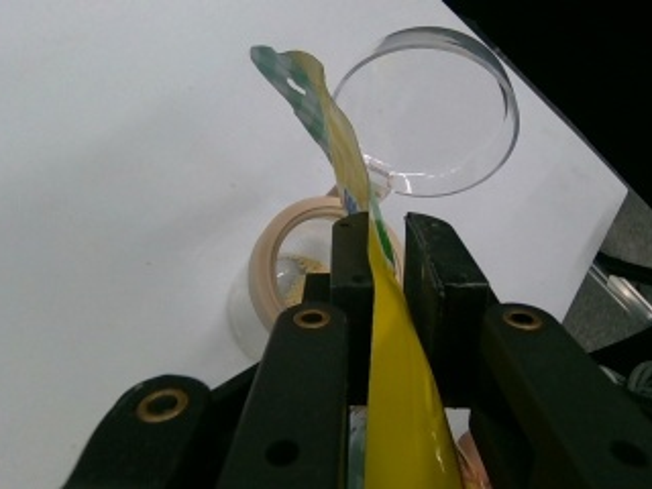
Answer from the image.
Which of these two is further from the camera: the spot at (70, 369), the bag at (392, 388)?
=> Looks like the spot at (70, 369).
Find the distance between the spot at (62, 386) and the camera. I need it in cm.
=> 24.0 cm from the camera.
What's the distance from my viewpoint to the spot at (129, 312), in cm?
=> Roughly 26.2 cm.
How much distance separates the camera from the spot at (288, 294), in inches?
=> The spot at (288, 294) sits about 11.7 in away.
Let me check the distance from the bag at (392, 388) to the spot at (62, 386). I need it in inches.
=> I'd say 9.1 in.
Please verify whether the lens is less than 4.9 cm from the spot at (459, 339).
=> no
